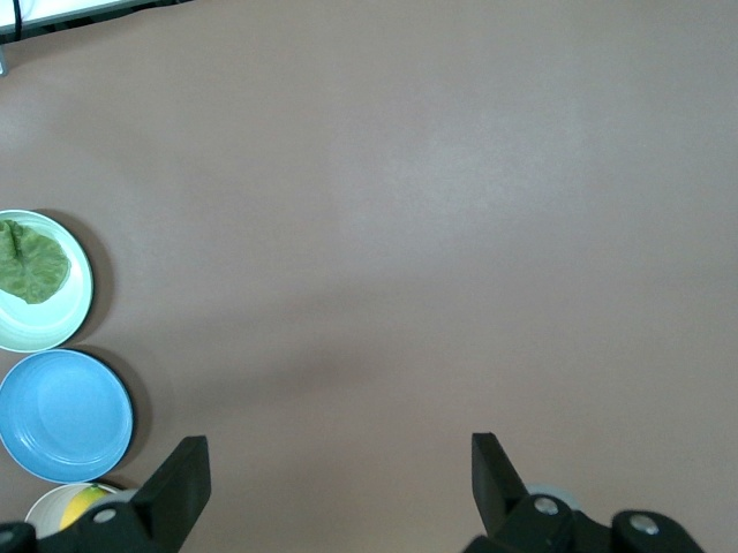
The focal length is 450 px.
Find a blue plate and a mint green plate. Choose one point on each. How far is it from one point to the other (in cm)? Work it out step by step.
Blue plate: pixel (65, 406), depth ~ 64.3 cm
Mint green plate: pixel (39, 327), depth ~ 63.5 cm
Difference across the image ~ 11.9 cm
Depth difference = 64.3 - 63.5 = 0.8 cm
Total distance = sqrt(difference across the image**2 + depth difference**2) = sqrt(11.9**2 + 0.8**2) = 11.9 cm
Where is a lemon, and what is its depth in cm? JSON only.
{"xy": [90, 494], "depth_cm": 62.8}
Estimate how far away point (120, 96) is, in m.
0.607
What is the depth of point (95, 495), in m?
0.628
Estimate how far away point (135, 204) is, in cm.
62.1
